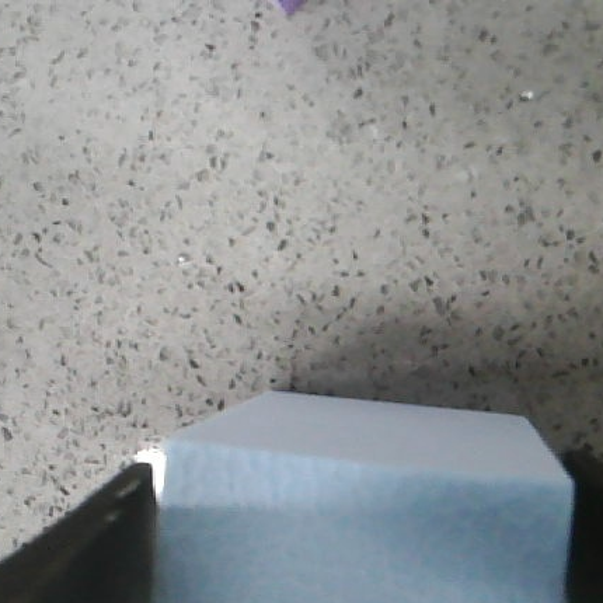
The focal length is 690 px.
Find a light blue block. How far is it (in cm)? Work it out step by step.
Location: (344, 536)
Endpoints: (159, 532), (568, 532)
Apparent size = 568 - 159 = 409 px
Actual size ~ 5.8 cm
Distance = focal length * actual size / apparent size = 690 * 5.8 / 409 = 9.8 cm
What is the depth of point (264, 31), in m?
0.16
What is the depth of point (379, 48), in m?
0.16
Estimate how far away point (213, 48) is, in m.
0.17
